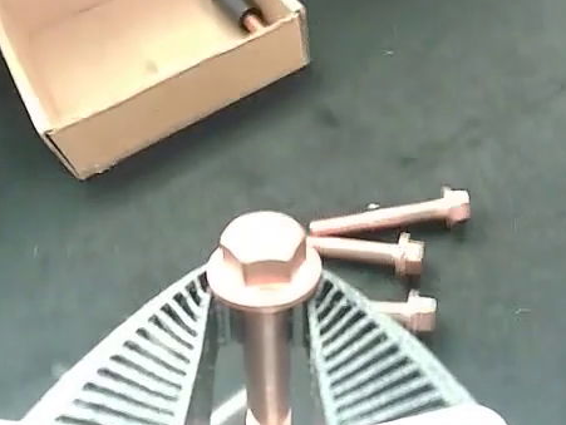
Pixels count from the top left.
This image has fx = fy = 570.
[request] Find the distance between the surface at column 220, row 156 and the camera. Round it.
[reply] 12 inches
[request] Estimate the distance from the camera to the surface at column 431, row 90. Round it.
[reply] 12 inches
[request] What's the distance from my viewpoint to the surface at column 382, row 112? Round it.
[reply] 12 inches
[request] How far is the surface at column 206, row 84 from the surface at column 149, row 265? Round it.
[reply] 4 inches
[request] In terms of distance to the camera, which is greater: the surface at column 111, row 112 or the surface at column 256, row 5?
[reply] the surface at column 256, row 5
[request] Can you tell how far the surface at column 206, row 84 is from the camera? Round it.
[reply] 12 inches
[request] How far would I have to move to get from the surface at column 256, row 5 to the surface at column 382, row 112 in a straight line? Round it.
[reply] 4 inches
